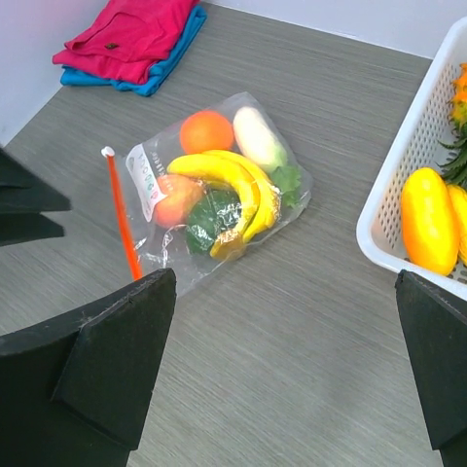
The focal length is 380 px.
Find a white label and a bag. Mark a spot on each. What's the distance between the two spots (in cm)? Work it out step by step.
White label: at (137, 162), depth ≈ 52.7 cm
Bag: at (217, 182), depth ≈ 49.2 cm
Gap in the image plane ≈ 12.3 cm
Depth gap = 52.7 - 49.2 = 3.5 cm
Total distance = √(gap in the image plane² + depth gap²) = √(12.3² + 3.5²) = 12.8 cm
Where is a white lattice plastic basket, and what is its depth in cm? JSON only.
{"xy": [416, 148], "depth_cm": 43.1}
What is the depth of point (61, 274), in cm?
54.7
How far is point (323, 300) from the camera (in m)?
0.457
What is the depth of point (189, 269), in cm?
47.5
